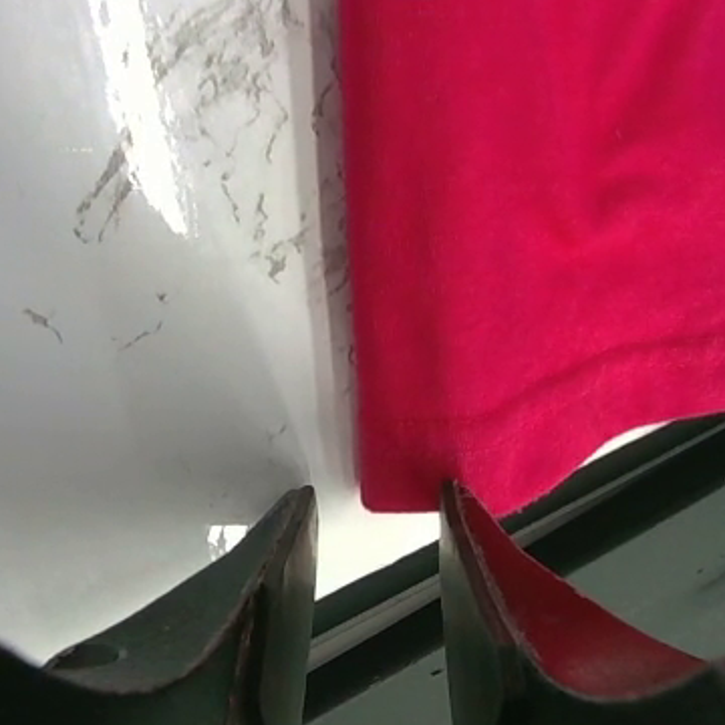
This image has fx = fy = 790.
**Question:** What's the horizontal offset of the red cloth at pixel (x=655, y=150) from the tool tip in this view?
A: right 2 inches B: left 2 inches
**Answer:** A

**Question:** Along the approach vector, what's the offset from the TCP to the red cloth?
A: 2 inches B: 1 inch C: 3 inches
**Answer:** A

